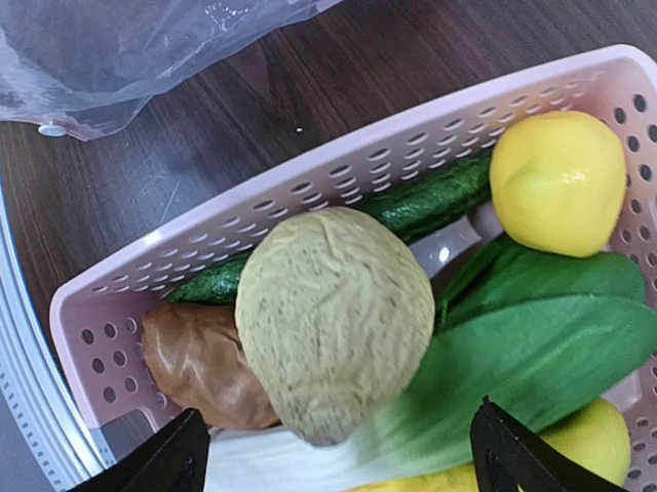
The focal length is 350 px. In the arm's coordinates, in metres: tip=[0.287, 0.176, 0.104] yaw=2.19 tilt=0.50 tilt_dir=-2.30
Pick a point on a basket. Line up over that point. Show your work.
Basket: pixel (610, 82)
Going straight down, the gripper lands at: (339, 430)
Gap right in the image: about 0.120 m
Gap up in the image: about 0.124 m
Image right, in the arm's axes = (cos(yaw), sin(yaw)) = (cos(2.19), sin(2.19)) = (-0.580, 0.814)
Image up, in the arm's axes = (-sin(yaw), cos(yaw)) = (-0.814, -0.580)
Move = gap right * image right + gap up * image up = 0.120 * (-0.580, 0.814) + 0.124 * (-0.814, -0.580) = (-0.171, 0.026) m
New position = tip + move = (0.287, 0.176) + (-0.171, 0.026) = (0.116, 0.202) m
Length of the move = sqrt((-0.171)^2 + 0.026^2) = 0.173 m
Lined up before moving (within 0.02 m)? 0.173 >= 0.02, so no
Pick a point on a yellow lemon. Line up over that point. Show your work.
Yellow lemon: pixel (557, 164)
Going straight down, the gripper lands at: (339, 430)
Gap right in the image: about 0.081 m
Gap up in the image: about 0.082 m
Image right, in the arm's axes = (cos(yaw), sin(yaw)) = (cos(2.19), sin(2.19)) = (-0.580, 0.814)
Image up, in the arm's axes = (-sin(yaw), cos(yaw)) = (-0.814, -0.580)
Move = gap right * image right + gap up * image up = 0.081 * (-0.580, 0.814) + 0.082 * (-0.814, -0.580) = (-0.114, 0.018) m
New position = tip + move = (0.287, 0.176) + (-0.114, 0.018) = (0.173, 0.194) m
Length of the move = sqrt((-0.114)^2 + 0.018^2) = 0.115 m
Lined up before moving (within 0.02 m)? 0.115 >= 0.02, so no
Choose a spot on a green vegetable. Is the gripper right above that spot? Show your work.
Green vegetable: pixel (427, 204)
Going straight down, the gripper lands at: (339, 430)
Gap right in the image: about 0.034 m
Gap up in the image: about 0.075 m
Image right, in the arm's axes = (cos(yaw), sin(yaw)) = (cos(2.19), sin(2.19)) = (-0.580, 0.814)
Image up, in the arm's axes = (-sin(yaw), cos(yaw)) = (-0.814, -0.580)
Move = gap right * image right + gap up * image up = 0.034 * (-0.580, 0.814) + 0.075 * (-0.814, -0.580) = (-0.081, -0.016) m
New position = tip + move = (0.287, 0.176) + (-0.081, -0.016) = (0.206, 0.160) m
Length of the move = sqrt((-0.081)^2 + (-0.016)^2) = 0.083 m
Lined up (within 0.02 m)? 0.083 >= 0.02, so no
